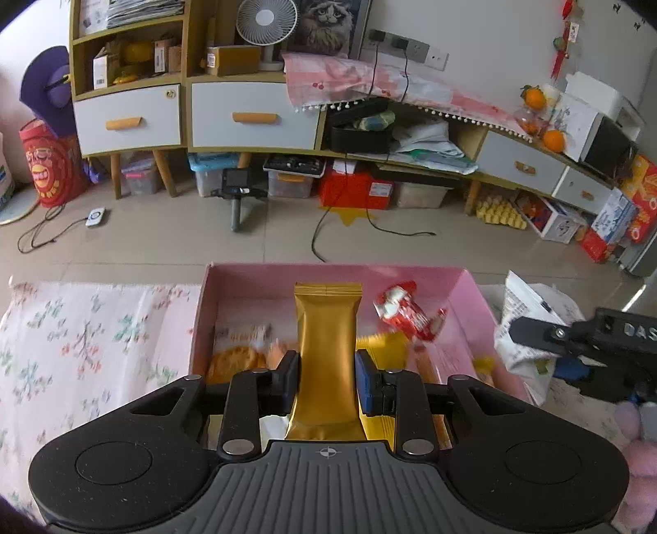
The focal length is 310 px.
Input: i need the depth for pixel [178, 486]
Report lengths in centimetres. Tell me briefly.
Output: That's 4.3 cm.
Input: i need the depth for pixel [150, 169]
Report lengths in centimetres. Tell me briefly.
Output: That's 82.0 cm.
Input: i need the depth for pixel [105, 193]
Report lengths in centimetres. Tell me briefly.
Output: That's 87.0 cm.
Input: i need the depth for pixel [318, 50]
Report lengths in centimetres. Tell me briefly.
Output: That's 80.9 cm.
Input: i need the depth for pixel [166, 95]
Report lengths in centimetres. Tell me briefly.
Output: That's 62.6 cm.
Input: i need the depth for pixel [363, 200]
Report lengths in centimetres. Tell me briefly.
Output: That's 99.0 cm.
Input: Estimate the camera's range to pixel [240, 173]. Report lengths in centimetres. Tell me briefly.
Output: I'd estimate 79.5 cm.
